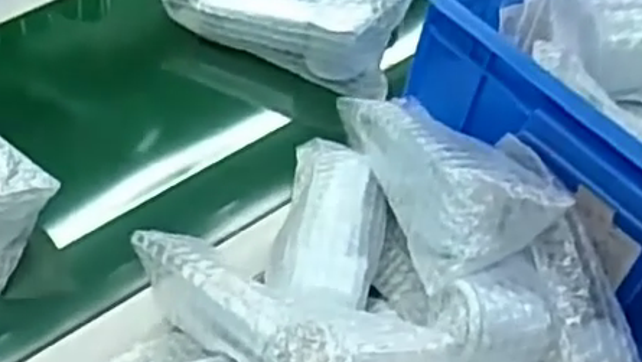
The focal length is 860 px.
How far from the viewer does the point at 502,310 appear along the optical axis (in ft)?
1.731

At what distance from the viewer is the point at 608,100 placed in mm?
569

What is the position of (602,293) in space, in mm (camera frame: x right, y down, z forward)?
(179, 72, 569)

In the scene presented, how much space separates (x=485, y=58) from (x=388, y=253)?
0.156 m

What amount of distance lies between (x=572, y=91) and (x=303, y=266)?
206 millimetres

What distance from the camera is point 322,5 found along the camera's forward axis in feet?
2.406

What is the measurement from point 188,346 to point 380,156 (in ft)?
0.681

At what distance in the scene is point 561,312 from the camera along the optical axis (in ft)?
1.830

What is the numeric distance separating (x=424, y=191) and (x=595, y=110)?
0.117m

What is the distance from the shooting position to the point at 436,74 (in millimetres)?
657

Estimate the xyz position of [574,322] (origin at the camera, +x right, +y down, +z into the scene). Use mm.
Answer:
(158, 89, 555)

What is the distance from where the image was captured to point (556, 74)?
59.1 cm

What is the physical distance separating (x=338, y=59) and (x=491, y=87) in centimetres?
16.5

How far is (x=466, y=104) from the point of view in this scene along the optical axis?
0.641m

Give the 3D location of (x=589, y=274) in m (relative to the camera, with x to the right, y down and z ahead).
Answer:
(0.171, 0.061, 0.571)

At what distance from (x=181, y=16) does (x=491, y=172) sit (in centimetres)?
33.4

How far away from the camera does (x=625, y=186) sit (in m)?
0.553

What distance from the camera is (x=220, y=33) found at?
76.4cm
